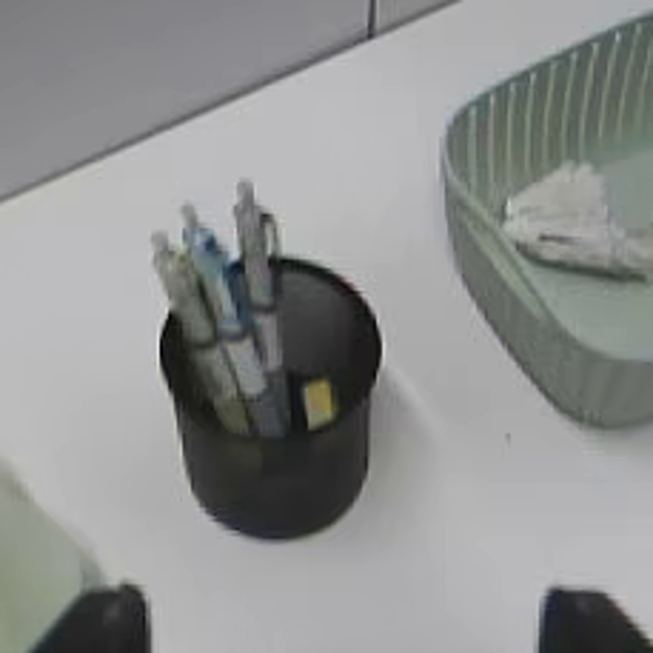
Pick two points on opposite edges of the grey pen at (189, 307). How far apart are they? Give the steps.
True size ~ 8.1 cm
Endpoints: (162, 233), (236, 431)
Size in pixels = sqrt((236 - 162)**2 + (431 - 233)**2) = 211 px
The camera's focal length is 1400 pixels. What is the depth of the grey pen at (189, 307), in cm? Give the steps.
Depth = focal length * true size / size in pixels = 1400 * 8.1 / 211 = 53.7 cm
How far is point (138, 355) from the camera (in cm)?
62.7
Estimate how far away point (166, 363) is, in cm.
52.2
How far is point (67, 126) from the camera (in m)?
0.665
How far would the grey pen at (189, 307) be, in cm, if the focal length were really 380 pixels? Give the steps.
Depth = focal length * true size / size in pixels = 380 * 8.1 / 211 = 14.6 cm
